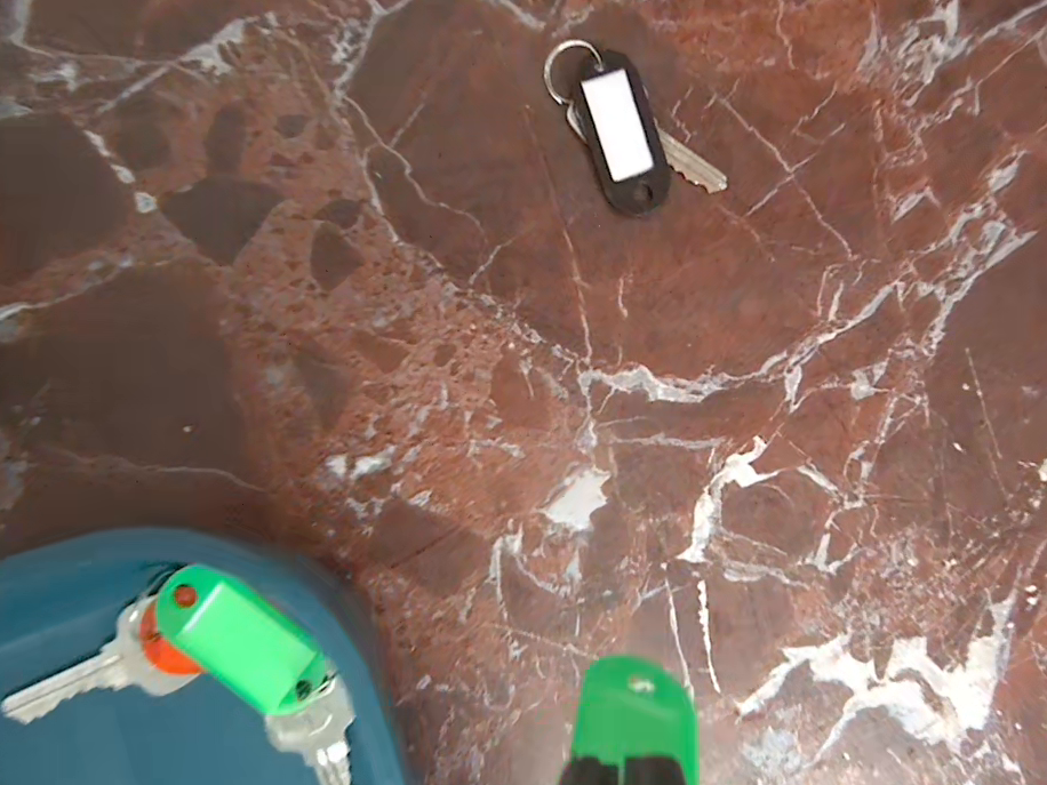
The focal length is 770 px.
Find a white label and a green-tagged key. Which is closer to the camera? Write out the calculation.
White label: pixel (622, 142), depth ≈ 23.7 cm
Green-tagged key: pixel (218, 622), depth ≈ 20.5 cm
Compare the depths: 20.5 < 23.7
Answer: green-tagged key
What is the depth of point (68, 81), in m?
0.219
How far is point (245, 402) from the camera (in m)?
0.221
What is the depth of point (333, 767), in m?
0.214
